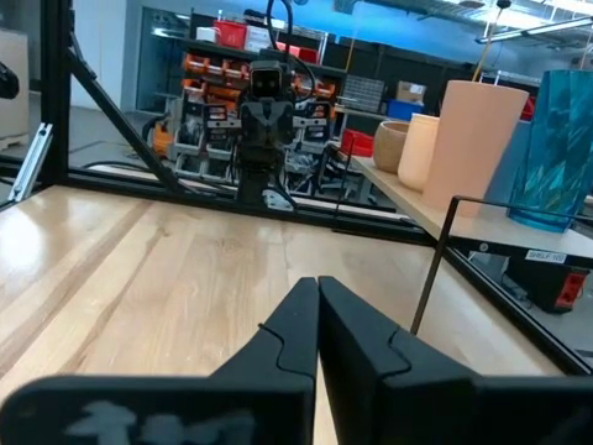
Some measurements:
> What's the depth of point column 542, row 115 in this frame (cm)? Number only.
42.5
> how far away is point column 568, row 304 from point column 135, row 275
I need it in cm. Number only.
301.4
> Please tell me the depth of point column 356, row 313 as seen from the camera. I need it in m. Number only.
0.081
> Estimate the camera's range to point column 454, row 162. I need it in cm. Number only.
41.8
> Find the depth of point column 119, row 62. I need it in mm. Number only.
4737
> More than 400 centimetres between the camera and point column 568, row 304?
no
